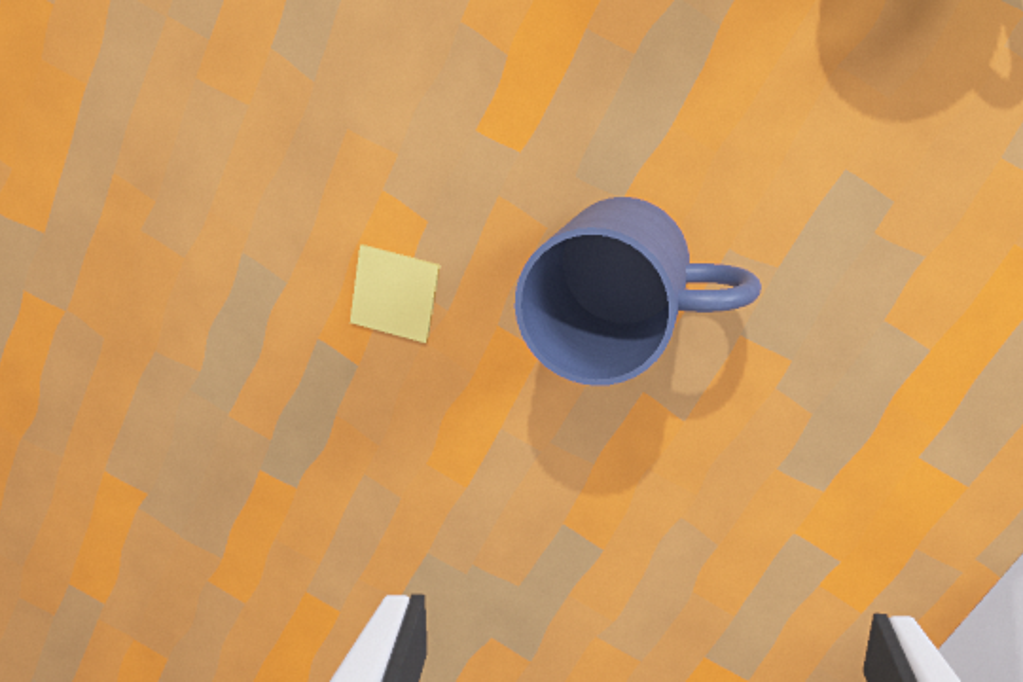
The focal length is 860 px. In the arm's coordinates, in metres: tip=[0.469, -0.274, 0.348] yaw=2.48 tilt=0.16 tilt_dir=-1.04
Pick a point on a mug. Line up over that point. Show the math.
Mug: at (616, 292)
Going straight down, the gripper lands at: (715, 252)
Gap right in the picture ≈ -0.051 m
Gap up in the picture ≈ -0.024 m
Picture right, in the arm's axes = (cos(yaw), sin(yaw)) = (cos(2.48), sin(2.48)) = (-0.789, 0.614)
Picture up, in the arm's axes = (-sin(yaw), cos(yaw)) = (-0.614, -0.789)
Move = gap right × picture right + gap up × picture up = -0.051 × (-0.789, 0.614) + (-0.024) × (-0.614, -0.789) = (0.055, -0.012) m
New position = tip + move = (0.469, -0.274) + (0.055, -0.012) = (0.524, -0.286) m
Length of the move = √(0.055² + (-0.012)²) = 0.056 m
Lined up to begin with (within 0.02 m)? 0.056 ≥ 0.02, so no
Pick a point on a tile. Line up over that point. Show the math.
Tile: at (394, 292)
Going straight down, the gripper lands at: (715, 252)
Gap right in the picture ≈ -0.177 m
Gap up in the picture ≈ -0.034 m
Picture right, in the arm's axes = (cos(yaw), sin(yaw)) = (cos(2.48), sin(2.48)) = (-0.789, 0.614)
Picture up, in the arm's axes = (-sin(yaw), cos(yaw)) = (-0.614, -0.789)
Move = gap right × picture right + gap up × picture up = -0.177 × (-0.789, 0.614) + (-0.034) × (-0.614, -0.789) = (0.161, -0.082) m
New position = tip + move = (0.469, -0.274) + (0.161, -0.082) = (0.630, -0.356) m
Length of the move = √(0.161² + (-0.082)²) = 0.181 m
Lined up to begin with (within 0.02 m)? 0.181 ≥ 0.02, so no
